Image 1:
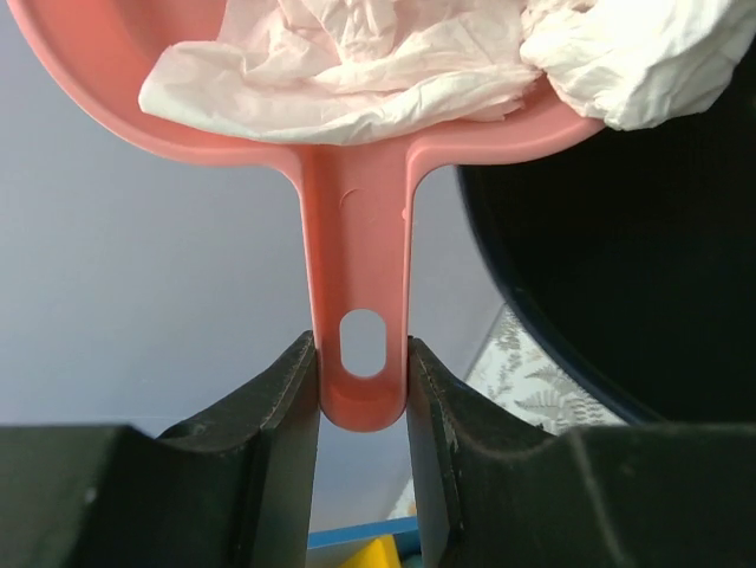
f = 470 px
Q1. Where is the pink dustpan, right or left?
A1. left

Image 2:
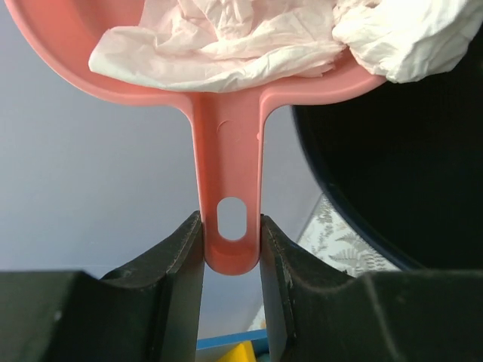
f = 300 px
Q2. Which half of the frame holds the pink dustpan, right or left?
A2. left

